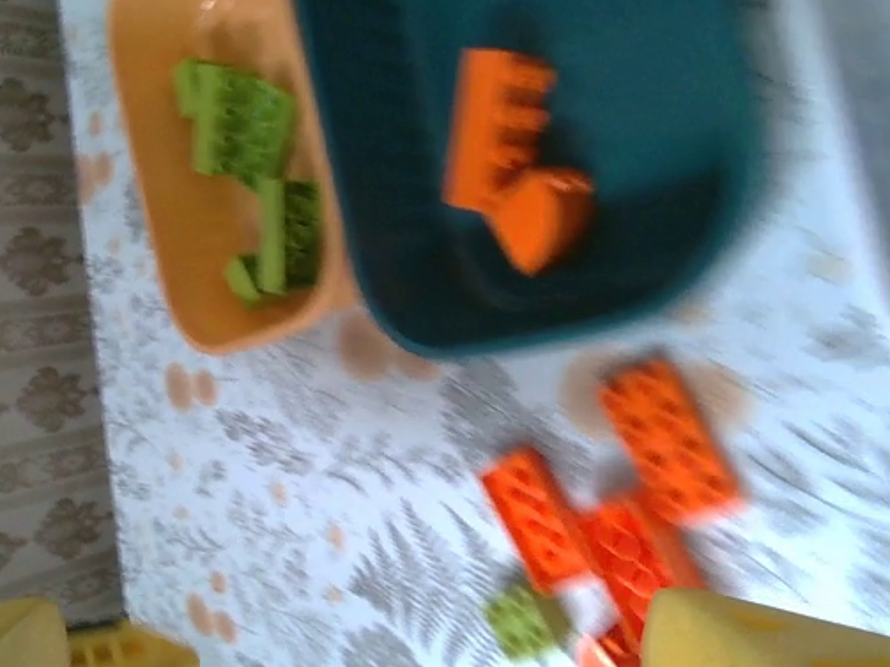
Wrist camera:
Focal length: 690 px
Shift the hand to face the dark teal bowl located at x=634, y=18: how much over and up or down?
0.112 m right, then 0.080 m up.

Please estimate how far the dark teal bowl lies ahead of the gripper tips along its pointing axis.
Around 0.227 m.

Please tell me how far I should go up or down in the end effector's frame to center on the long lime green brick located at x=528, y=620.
0.177 m down.

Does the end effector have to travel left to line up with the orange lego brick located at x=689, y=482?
No.

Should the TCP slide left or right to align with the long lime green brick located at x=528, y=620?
Right.

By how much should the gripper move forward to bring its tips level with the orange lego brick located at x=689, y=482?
Around 0.155 m.

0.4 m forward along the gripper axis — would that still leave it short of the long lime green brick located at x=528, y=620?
No.

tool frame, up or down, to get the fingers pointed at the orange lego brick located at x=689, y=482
Down.

